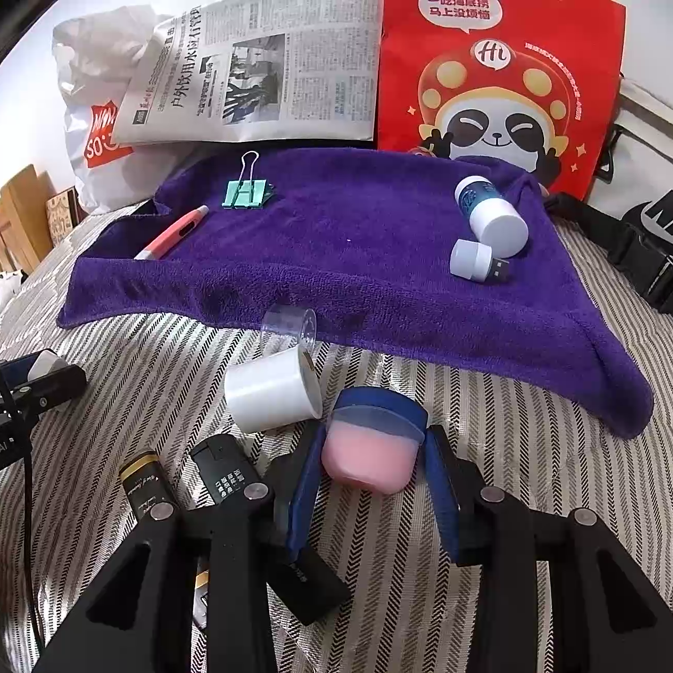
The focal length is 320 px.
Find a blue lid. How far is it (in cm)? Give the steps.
Position in the image: (363, 396)
Edges: (339, 394), (427, 416)
Apparent span = √((427 − 339)² + (416 − 394)²) = 91 px
True span ≈ 3.3 cm
Distance = focal length × true span ÷ apparent span = 320 × 3.3 ÷ 91 = 11.6 cm
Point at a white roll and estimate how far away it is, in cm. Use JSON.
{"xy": [274, 391], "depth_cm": 10.7}
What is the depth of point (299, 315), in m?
0.14
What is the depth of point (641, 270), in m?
0.20
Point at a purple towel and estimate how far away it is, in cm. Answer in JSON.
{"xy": [354, 237], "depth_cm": 21.1}
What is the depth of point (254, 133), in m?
0.24
